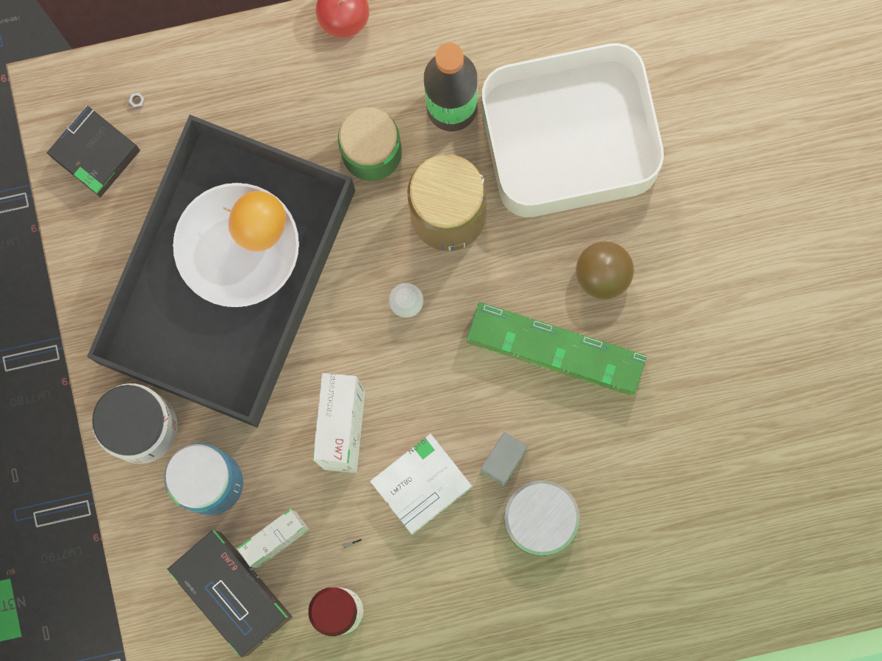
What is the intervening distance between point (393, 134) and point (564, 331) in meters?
0.296

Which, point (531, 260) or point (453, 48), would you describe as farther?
point (531, 260)

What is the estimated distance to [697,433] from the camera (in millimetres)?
2429

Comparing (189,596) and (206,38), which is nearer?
(189,596)

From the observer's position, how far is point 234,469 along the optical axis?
235.4 centimetres

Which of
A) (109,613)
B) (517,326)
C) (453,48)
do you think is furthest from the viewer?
(109,613)

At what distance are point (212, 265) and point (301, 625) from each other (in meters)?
0.429

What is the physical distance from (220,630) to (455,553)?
0.283 meters

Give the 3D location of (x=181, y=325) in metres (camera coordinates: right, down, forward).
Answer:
(-0.301, -0.006, 2.452)

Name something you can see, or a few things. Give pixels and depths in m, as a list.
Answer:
- bowl (225,259): 2.458 m
- can (542,518): 2.385 m

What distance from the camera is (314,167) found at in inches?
94.50

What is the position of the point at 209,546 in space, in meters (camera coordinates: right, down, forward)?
(-0.256, 0.240, 2.343)

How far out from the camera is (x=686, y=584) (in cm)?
240.8

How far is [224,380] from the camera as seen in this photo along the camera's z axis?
2.443m

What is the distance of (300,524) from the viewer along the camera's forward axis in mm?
2339

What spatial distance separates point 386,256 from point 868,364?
22.49 inches

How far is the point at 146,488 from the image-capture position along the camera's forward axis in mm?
2432

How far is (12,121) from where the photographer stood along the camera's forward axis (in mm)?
3269
